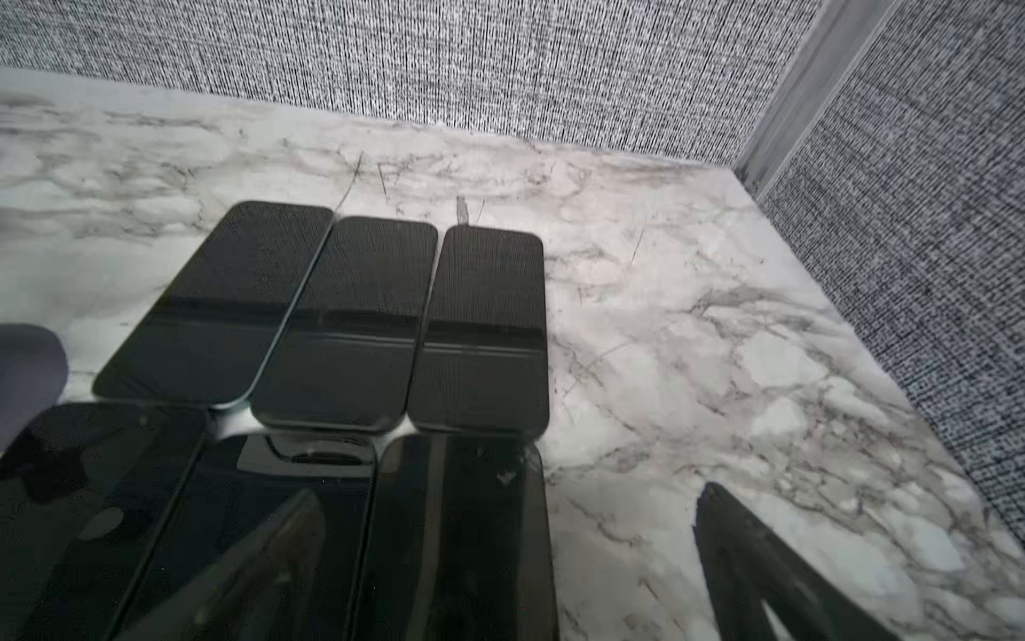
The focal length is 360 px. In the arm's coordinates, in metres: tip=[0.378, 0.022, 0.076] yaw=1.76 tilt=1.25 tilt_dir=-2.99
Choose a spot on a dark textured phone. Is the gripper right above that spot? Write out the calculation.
Dark textured phone: at (190, 357)
Where the gripper would land: (477, 564)
Gap right in the image ≈ -0.145 m
Gap up in the image ≈ 0.078 m
Image right, in the arm's axes = (cos(yaw), sin(yaw)) = (cos(1.76), sin(1.76)) = (-0.188, 0.982)
Image up, in the arm's axes = (-sin(yaw), cos(yaw)) = (-0.982, -0.188)
Move = gap right * image right + gap up * image up = -0.145 * (-0.188, 0.982) + 0.078 * (-0.982, -0.188) = (-0.049, -0.157) m
Target = tip + move = (0.378, 0.022) + (-0.049, -0.157) = (0.329, -0.135) m
Distance to move = sqrt((-0.049)^2 + (-0.157)^2) = 0.164 m
Lined up (within 0.02 m)? 0.164 >= 0.02, so no
